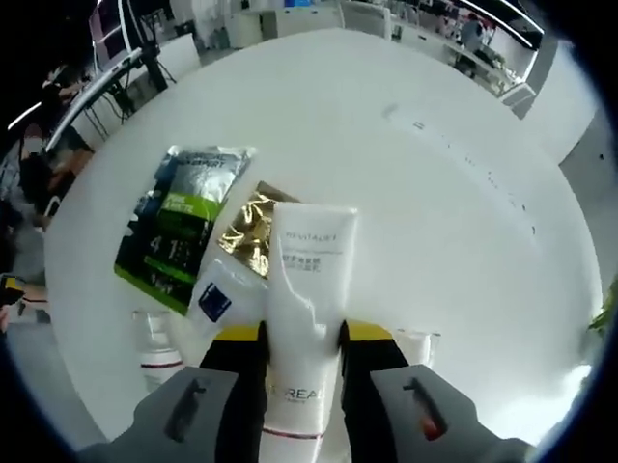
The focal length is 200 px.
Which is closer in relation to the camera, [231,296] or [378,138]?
[231,296]

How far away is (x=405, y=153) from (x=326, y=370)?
0.683 ft

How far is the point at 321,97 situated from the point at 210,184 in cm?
18.3

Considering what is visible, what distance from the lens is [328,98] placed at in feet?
0.752

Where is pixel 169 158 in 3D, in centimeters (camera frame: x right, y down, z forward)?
(-16.3, -8.9, 19.5)

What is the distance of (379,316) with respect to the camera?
0.128m

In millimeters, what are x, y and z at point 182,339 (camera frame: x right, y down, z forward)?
(-95, 83, 121)

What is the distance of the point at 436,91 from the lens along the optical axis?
0.871 feet

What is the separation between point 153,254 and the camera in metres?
0.147

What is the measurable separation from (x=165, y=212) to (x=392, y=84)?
37.9cm

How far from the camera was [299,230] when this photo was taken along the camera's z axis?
115 mm

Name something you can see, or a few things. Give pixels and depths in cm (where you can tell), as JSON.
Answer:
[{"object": "white table", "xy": [406, 193], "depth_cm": 16.8}, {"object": "gold sachet", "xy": [245, 229], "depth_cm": 15.4}, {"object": "clear jar", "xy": [418, 342]}, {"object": "red band", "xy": [161, 366]}, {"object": "white tube", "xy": [311, 261], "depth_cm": 10.9}, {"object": "green packet", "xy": [179, 221], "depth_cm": 15.8}]

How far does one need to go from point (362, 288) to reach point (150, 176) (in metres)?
0.257

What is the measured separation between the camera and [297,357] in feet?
0.316

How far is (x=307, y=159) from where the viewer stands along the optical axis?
184 mm

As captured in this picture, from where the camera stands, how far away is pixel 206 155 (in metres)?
0.190

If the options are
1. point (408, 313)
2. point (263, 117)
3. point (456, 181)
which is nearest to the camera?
point (408, 313)

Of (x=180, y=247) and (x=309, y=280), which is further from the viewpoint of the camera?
(x=180, y=247)
